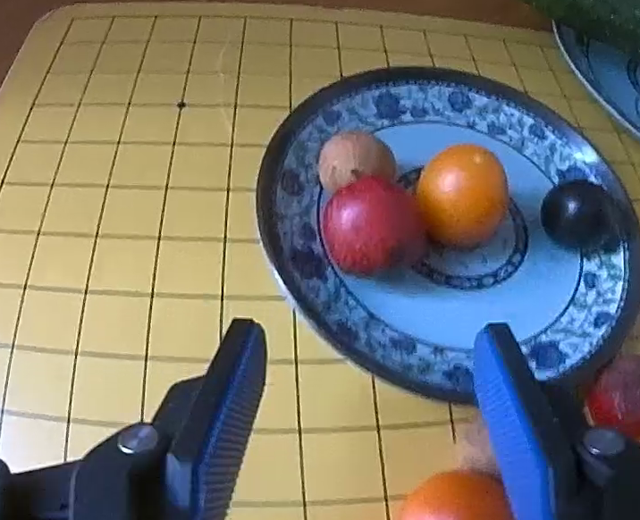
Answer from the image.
Locate a red apple with one point. (372, 223)
Give the pixel coordinates of a blue-patterned plate. (604, 299)
What's the depth to the point at (515, 377)? Around 94 mm.
Camera-to-point at (249, 191) range? Around 202 mm.
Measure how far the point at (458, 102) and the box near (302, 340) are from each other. I don't see the box anywhere in the frame.
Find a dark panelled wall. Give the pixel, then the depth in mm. This photo doesn't show any dark panelled wall.
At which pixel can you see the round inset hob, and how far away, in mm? No round inset hob in view, so I can't say.
